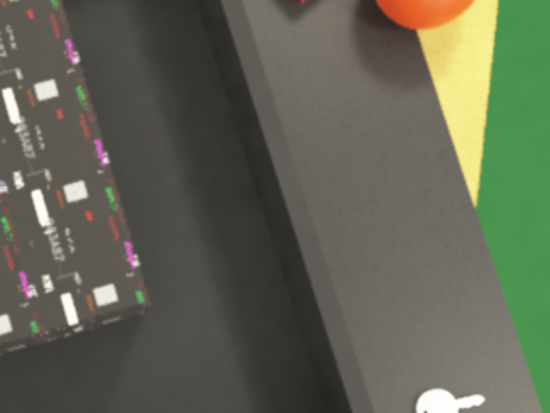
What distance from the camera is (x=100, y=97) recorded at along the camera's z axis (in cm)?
63.0

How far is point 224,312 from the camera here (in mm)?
615

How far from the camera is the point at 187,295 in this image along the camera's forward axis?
0.613m

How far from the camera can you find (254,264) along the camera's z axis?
0.625m

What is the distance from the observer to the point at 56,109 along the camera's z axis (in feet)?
1.762

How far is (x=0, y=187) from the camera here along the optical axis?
522 millimetres

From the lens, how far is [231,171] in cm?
63.6

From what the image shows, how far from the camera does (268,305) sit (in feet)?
2.039
